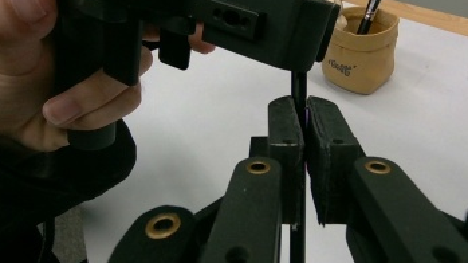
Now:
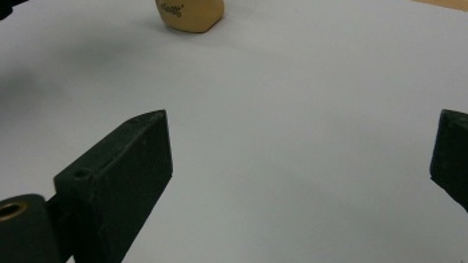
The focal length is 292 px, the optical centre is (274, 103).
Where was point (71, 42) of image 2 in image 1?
[235, 80]
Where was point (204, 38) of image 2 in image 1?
[368, 101]
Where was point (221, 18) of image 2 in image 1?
[387, 80]
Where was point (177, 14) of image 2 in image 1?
[345, 72]
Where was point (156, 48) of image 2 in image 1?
hidden
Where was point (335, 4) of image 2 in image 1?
out of view
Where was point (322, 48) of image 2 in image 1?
out of view
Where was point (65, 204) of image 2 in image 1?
on the gripper
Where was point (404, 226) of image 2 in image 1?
out of view
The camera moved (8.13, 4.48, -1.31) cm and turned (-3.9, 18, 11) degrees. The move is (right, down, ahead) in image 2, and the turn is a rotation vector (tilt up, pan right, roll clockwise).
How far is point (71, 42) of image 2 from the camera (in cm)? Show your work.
Same point in image 1: (235, 80)
Lens distortion: small
With the camera's turn undone = (235, 80) rotated by (3.9, -18, -11) degrees = (128, 75)
Shift in x = 128 − 71 = 57 px
Pixels from centre = 128 − 274 = -146 px
Depth = (focal length × move right − pixels from centre × move ahead) ÷ shift = (292 × 8.13 − (-146) × (-1.31)) ÷ 57 = (2373.96 − 191.26) ÷ 57 = 2182.7 ÷ 57 = 38.3 cm
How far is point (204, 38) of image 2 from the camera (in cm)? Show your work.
Same point in image 1: (368, 101)
Lens distortion: small
With the camera's turn undone = (368, 101) rotated by (3.9, -18, -11) degrees = (270, 73)
Shift in x = 270 − 204 = 66 px
Pixels from centre = 270 − 274 = -4 px
Depth = (focal length × move right − pixels from centre × move ahead) ÷ shift = (292 × 8.13 − (-4) × (-1.31)) ÷ 66 = (2373.96 − 5.24) ÷ 66 = 2368.72 ÷ 66 = 35.9 cm
